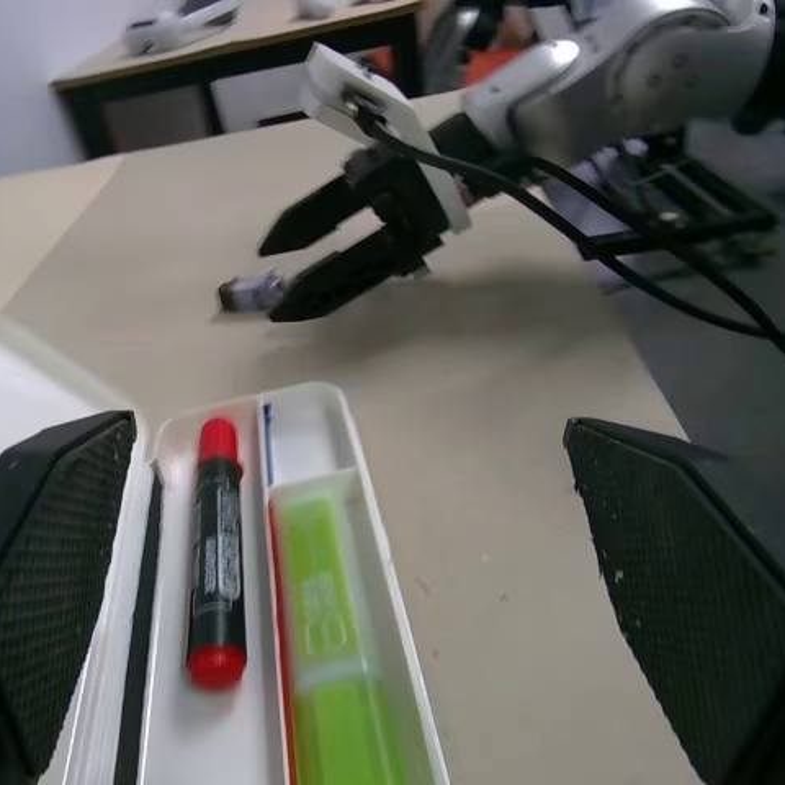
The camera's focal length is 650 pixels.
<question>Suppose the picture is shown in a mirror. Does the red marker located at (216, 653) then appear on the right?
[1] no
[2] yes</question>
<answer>[2] yes</answer>
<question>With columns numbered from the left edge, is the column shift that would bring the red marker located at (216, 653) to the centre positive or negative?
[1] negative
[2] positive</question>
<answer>[2] positive</answer>
